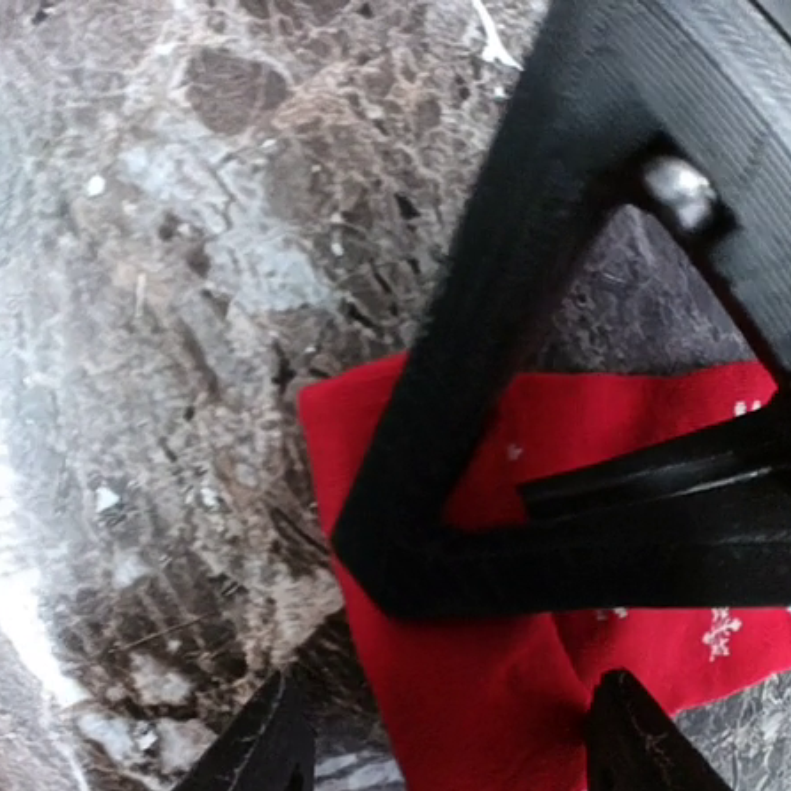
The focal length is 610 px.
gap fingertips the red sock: 1.2 cm
